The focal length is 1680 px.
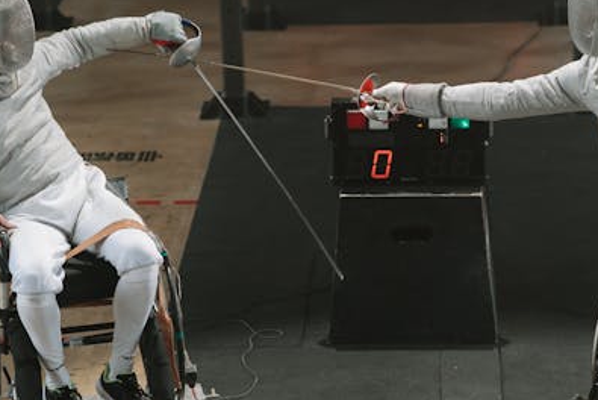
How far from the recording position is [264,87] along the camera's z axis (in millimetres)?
9959

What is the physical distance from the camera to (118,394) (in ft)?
20.0

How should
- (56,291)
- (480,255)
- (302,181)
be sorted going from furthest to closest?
(302,181)
(480,255)
(56,291)

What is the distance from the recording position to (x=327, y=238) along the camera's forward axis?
795 cm

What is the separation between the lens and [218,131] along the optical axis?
9.31m

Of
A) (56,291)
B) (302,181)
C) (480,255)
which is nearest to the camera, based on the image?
(56,291)

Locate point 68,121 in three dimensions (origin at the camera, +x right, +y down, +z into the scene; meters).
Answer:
(-1.30, -0.44, 9.53)

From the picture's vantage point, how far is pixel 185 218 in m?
8.24

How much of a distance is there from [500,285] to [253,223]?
134 centimetres

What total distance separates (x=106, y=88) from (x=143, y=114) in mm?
582

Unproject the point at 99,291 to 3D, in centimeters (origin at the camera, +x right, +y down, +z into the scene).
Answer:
(-70, 32, 595)

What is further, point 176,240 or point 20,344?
point 176,240

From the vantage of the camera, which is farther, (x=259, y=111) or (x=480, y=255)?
(x=259, y=111)

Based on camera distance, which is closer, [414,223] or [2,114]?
[2,114]

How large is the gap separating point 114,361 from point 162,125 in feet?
11.6

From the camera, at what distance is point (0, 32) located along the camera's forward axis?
227 inches

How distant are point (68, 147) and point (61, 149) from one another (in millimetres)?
61

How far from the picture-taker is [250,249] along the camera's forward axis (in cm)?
793

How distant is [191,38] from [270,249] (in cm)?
179

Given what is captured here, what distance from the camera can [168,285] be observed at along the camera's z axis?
6.03 metres

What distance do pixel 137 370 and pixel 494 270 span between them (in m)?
1.72

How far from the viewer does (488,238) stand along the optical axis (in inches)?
274

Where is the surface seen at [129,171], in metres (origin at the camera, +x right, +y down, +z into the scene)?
(-0.88, -0.15, 8.82)
